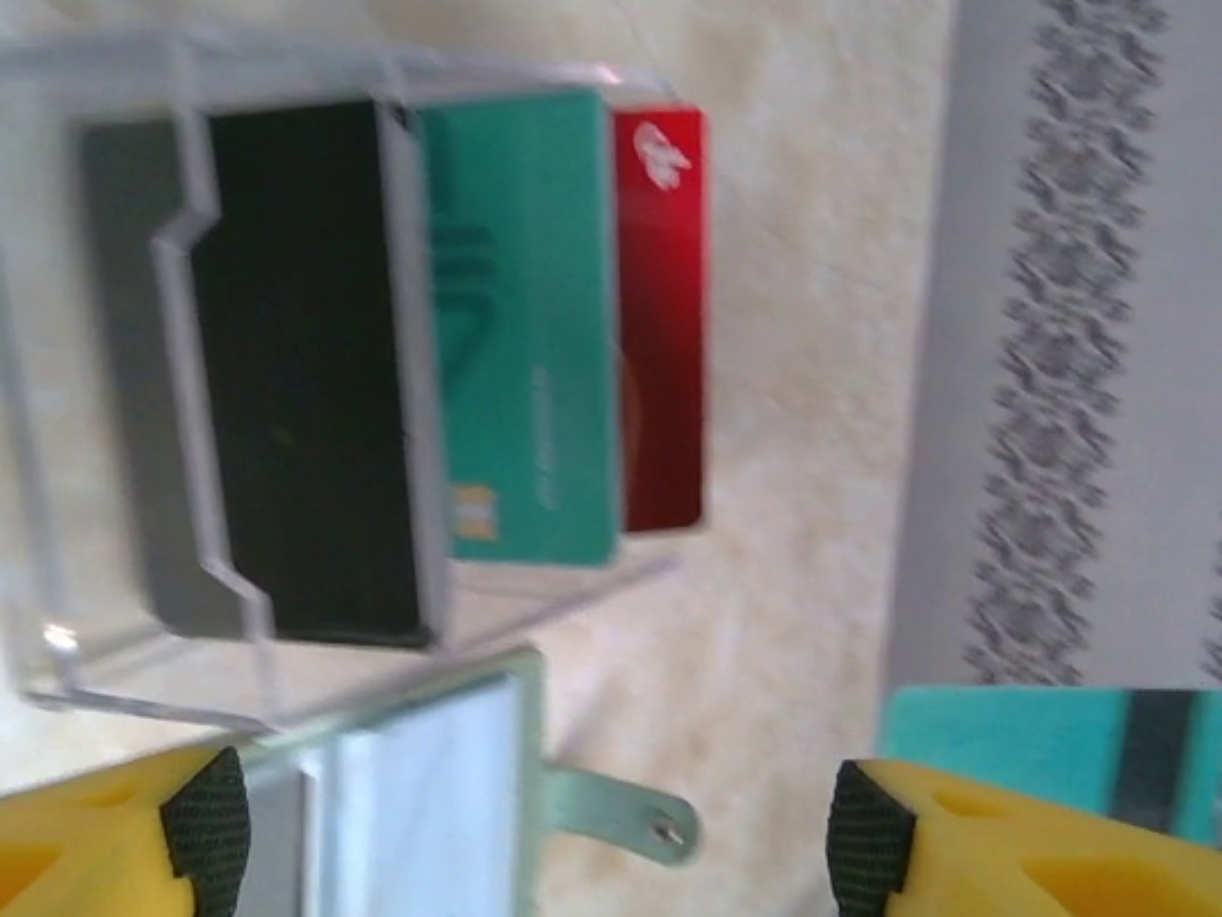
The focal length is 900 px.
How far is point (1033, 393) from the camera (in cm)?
58.8
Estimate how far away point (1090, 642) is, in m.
0.569
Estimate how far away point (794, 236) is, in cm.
39.4
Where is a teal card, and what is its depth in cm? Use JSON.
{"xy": [518, 165], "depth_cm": 15.8}
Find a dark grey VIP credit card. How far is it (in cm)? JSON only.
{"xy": [311, 297], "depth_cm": 13.9}
